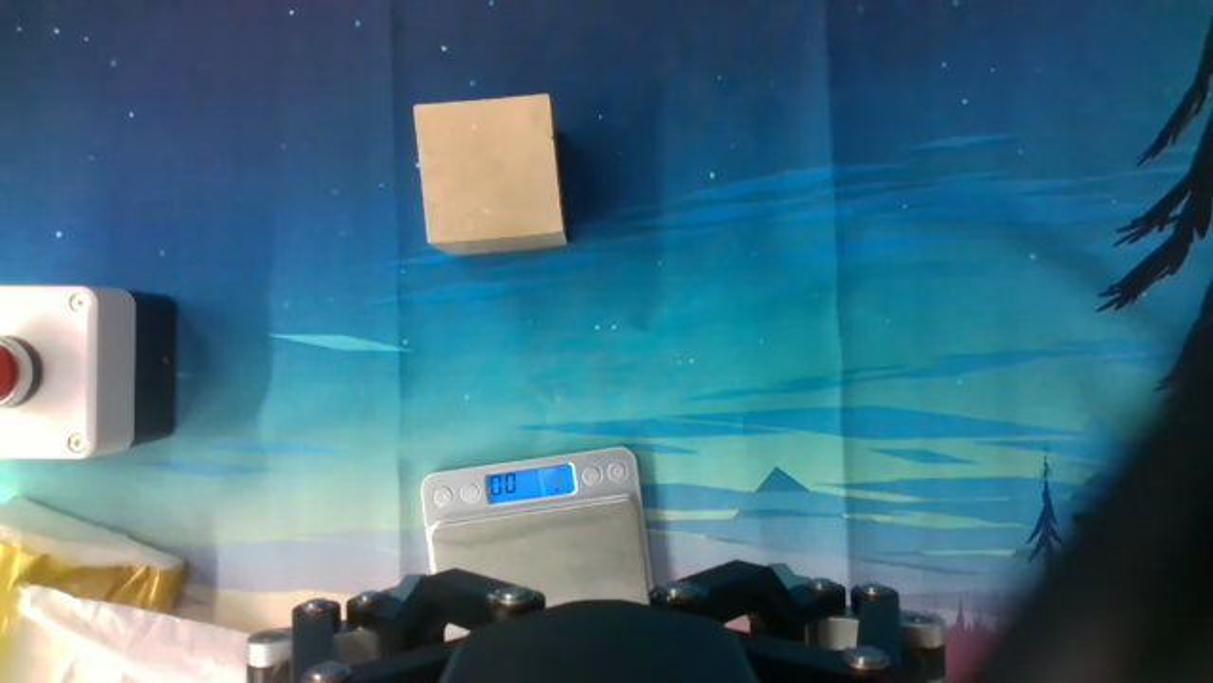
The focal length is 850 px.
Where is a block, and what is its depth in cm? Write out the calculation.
Location: (486, 139)
Edge pixels: (421, 183), (557, 168)
Apparent size = sqrt((557 - 421)^2 + (183 - 168)^2) = 137 px
Physical size ≈ 5.9 cm
Distance from the camera = focal length * physical size / apparent size = 850 * 5.9 / 137 = 36.6 cm
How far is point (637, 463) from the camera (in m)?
0.43
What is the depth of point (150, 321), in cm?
41.3
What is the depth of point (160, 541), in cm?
42.2
